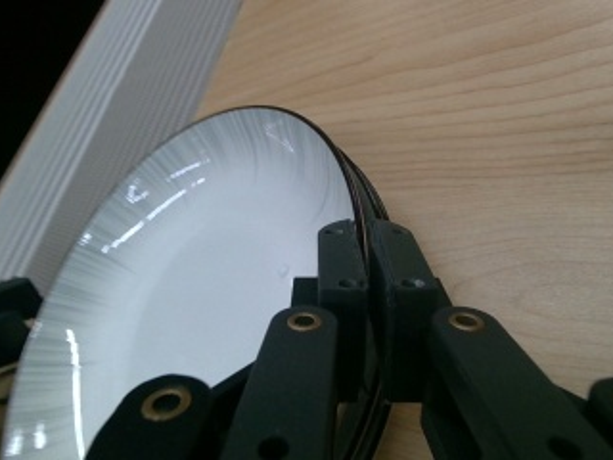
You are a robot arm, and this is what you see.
Quick check: how far is the top plate at <207, 250> from the surface at <46, 125>?
[A] 7.6 in
[B] 16.2 in
[C] 34.6 in
[D] 3.6 in
=> B
Estimate the real-world distance between the surface at <276, 303> and the surface at <125, 215>.
[A] 4.0 in
[B] 2.4 in
=> A
Estimate how far from the lens the surface at <255, 186> is.
[A] 19.1 in
[B] 7.2 in
[C] 11.8 in
=> B
Estimate the distance between the camera and the top plate at <207, 250>.
[A] 7.6 in
[B] 4.5 in
[C] 2.6 in
[D] 13.0 in
=> A
Depth estimate for the surface at <125, 215>, please.
[A] 8.4 in
[B] 3.9 in
=> A
